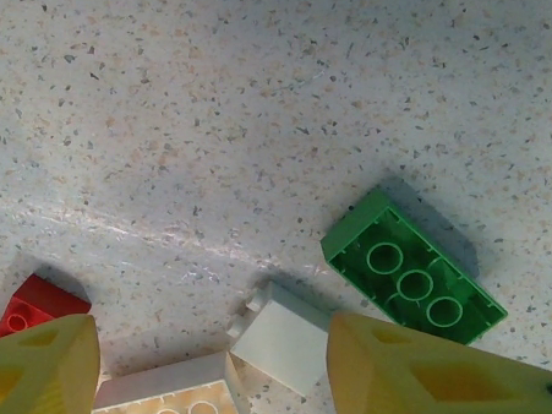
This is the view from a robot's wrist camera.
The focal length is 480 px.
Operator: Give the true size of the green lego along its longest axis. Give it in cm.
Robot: 6.6
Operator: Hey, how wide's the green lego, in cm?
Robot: 3.2
